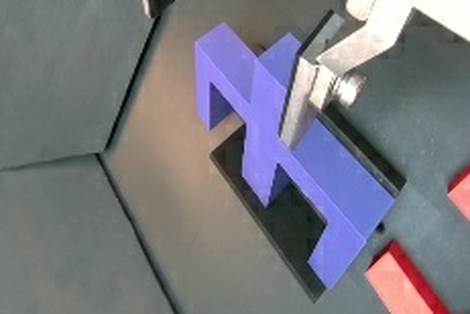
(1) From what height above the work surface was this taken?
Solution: 26.5 centimeters
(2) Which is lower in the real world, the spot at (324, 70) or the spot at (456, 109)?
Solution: the spot at (456, 109)
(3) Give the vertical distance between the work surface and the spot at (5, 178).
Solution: 8.5 centimeters
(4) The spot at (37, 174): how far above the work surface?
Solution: 5.7 centimeters
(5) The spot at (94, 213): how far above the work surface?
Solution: 2.7 centimeters
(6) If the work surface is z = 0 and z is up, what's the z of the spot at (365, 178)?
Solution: 5.4 centimeters
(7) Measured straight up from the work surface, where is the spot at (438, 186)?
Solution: 0.0 centimeters
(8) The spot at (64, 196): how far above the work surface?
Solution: 4.5 centimeters
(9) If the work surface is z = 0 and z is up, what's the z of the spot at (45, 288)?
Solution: 8.4 centimeters
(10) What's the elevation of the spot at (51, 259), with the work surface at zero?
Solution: 7.2 centimeters
